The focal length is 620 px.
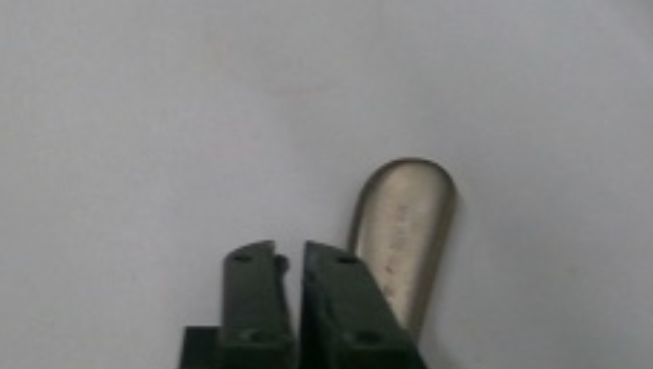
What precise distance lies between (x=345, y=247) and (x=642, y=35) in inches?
3.16

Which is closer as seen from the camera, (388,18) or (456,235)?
(456,235)

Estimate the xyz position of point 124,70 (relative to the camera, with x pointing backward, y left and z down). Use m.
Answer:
(-0.137, 0.045, -0.026)

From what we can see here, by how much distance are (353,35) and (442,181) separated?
0.043 m

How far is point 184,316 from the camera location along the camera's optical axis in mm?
116

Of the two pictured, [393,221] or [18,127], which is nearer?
[393,221]

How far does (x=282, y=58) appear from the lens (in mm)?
140

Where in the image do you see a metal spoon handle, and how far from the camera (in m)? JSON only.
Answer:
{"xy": [399, 238], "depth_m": 0.105}

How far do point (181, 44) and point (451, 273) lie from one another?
0.251 feet

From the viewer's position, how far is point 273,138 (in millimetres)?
132

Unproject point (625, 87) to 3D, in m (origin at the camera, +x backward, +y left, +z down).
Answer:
(-0.141, -0.060, -0.019)

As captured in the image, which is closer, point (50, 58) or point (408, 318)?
point (408, 318)

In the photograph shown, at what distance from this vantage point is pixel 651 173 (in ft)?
0.437

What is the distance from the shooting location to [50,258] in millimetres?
119

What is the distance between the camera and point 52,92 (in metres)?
0.134

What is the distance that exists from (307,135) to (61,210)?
5.4 cm

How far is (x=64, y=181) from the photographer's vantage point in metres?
0.126

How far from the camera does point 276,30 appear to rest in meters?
0.143
